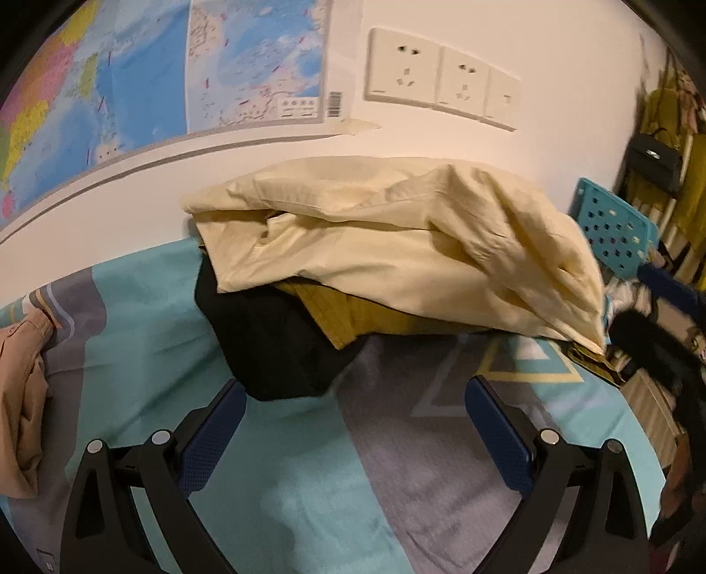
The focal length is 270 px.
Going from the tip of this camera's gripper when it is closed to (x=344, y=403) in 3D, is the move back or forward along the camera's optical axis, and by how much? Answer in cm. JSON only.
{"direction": "forward", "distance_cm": 6.5}

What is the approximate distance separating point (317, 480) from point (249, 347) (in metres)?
0.106

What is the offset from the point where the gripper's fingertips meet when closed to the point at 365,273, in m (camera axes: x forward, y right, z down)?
(0.057, 0.010, -0.054)

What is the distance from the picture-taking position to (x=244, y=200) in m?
0.200

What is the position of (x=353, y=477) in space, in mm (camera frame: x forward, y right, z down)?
(154, 1, 118)

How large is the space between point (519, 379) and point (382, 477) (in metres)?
0.158

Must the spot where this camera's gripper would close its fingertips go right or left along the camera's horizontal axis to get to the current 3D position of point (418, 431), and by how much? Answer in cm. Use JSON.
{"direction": "right", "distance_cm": 4.9}

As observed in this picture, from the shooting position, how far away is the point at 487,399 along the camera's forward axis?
0.274 ft

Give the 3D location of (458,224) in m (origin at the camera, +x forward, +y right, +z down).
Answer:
(0.176, 0.075, -0.055)

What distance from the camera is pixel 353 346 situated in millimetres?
223

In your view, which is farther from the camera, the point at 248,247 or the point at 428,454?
the point at 248,247

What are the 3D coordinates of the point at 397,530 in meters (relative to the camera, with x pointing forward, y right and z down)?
(0.127, 0.029, 0.146)

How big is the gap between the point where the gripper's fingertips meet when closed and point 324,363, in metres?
0.078

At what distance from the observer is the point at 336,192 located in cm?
18.1

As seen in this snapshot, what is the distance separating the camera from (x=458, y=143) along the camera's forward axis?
31.0 centimetres

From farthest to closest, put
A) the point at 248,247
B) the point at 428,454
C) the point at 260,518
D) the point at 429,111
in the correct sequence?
the point at 429,111 → the point at 248,247 → the point at 428,454 → the point at 260,518

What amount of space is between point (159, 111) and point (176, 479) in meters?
0.311

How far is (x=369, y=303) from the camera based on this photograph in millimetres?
197

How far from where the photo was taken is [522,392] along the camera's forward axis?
206 mm

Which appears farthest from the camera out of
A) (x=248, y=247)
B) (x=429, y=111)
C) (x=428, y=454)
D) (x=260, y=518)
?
(x=429, y=111)

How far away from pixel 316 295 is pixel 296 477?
0.426 feet

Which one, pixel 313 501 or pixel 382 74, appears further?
pixel 382 74

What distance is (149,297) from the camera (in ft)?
0.789

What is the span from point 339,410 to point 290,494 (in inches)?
2.87

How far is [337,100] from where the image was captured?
0.234 metres

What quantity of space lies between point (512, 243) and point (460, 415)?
0.450 ft

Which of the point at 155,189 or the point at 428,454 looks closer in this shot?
the point at 428,454
